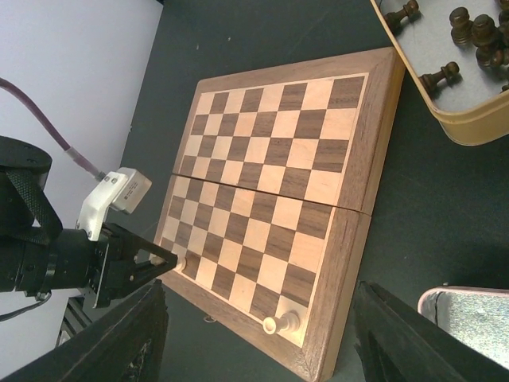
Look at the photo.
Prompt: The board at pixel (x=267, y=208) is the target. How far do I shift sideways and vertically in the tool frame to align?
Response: 10 millimeters to the right, 80 millimeters down

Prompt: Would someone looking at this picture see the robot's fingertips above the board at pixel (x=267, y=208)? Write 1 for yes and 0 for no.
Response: 0

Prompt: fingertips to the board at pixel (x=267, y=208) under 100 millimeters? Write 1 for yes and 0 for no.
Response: 0

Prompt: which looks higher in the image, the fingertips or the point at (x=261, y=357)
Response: the fingertips

